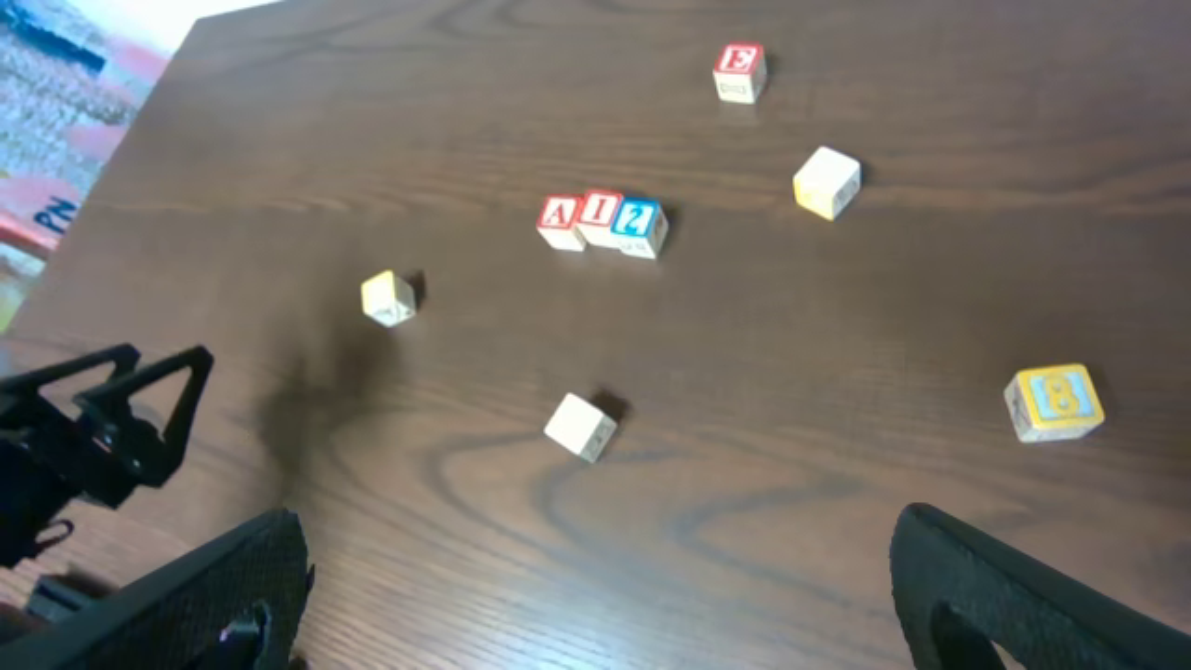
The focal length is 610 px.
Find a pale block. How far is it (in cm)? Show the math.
Pixel: (639, 226)
Edge pixels: (640, 200), (640, 255)
Size in the image = 255 - 200 = 55 px
Actual size: about 4.0 cm
Depth = focal length * actual size / size in the image = 610 * 4.0 / 55 = 44.4 cm
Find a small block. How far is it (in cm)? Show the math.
Pixel: (391, 304)
Edge pixels: (363, 311), (410, 288)
Size in the image = sqrt((410 - 363)^2 + (311 - 288)^2) = 52 px
Actual size: about 4.2 cm
Depth = focal length * actual size / size in the image = 610 * 4.2 / 52 = 49.3 cm
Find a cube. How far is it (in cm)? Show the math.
Pixel: (829, 175)
Edge pixels: (812, 211), (840, 154)
Size in the image = sqrt((840 - 812)^2 + (211 - 154)^2) = 64 px
Actual size: about 3.9 cm
Depth = focal length * actual size / size in the image = 610 * 3.9 / 64 = 37.2 cm
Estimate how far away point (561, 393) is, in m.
0.431
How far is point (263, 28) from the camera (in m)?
0.823
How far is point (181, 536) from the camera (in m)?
0.509
